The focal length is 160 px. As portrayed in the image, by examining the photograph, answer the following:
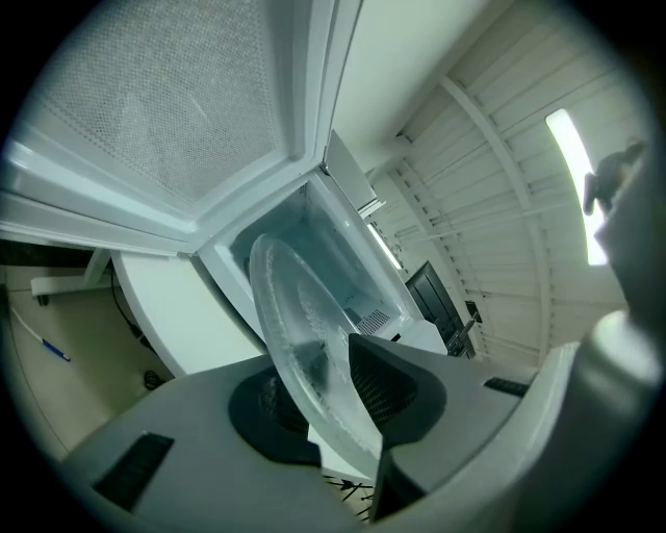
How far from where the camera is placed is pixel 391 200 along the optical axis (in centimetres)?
274.3

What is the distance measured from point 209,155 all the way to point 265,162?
69mm

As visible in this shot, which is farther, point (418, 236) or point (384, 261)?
point (418, 236)

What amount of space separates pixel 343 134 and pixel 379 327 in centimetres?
140.3

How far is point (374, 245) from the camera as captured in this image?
0.256 metres

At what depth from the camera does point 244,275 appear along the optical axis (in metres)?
0.259

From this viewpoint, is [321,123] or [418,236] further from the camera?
[418,236]

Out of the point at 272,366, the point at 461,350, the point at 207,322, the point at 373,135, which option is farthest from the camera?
the point at 373,135

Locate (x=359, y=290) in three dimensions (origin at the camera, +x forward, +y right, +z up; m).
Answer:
(0.487, 0.081, -0.083)

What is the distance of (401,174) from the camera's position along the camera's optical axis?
223.4 centimetres

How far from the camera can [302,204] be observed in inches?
12.92

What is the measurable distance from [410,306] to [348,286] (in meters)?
0.257

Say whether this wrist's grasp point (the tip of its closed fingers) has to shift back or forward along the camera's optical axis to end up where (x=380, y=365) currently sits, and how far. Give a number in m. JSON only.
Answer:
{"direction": "back", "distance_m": 0.039}

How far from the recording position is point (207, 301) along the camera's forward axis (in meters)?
0.187

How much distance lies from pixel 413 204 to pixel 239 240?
2.702 meters

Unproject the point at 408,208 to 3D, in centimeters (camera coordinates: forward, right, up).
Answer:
(236.0, 122.2, 92.1)

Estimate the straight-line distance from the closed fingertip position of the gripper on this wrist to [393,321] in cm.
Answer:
19.8

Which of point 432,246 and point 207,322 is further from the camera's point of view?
point 432,246

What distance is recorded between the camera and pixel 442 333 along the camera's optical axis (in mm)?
1053

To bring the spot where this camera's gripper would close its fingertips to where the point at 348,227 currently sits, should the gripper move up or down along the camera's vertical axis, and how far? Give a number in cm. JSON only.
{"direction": "up", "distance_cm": 11.4}

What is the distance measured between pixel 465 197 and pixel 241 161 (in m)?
2.421

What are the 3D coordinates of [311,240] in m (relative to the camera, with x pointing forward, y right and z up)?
(0.482, -0.069, 0.074)

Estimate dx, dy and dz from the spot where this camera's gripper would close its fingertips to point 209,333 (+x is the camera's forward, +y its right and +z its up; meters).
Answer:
(0.042, -0.158, -0.030)

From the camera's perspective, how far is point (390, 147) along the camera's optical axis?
1.626 metres

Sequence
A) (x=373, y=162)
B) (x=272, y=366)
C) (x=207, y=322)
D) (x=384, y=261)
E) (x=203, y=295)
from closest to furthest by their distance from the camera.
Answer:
(x=272, y=366) < (x=207, y=322) < (x=203, y=295) < (x=384, y=261) < (x=373, y=162)

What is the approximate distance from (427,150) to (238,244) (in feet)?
7.920

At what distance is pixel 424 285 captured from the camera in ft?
3.729
